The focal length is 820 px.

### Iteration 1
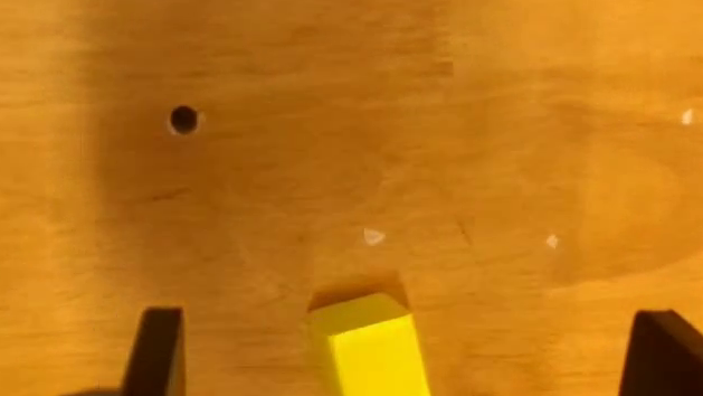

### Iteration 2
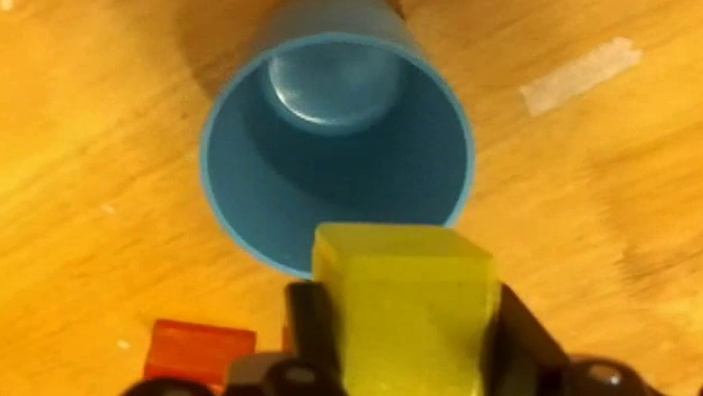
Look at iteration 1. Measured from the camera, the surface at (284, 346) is 298 mm away.
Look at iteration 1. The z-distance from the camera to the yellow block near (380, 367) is 274 mm.
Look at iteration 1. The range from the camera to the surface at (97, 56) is 271 mm.
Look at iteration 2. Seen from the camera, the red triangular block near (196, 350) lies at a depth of 380 mm.
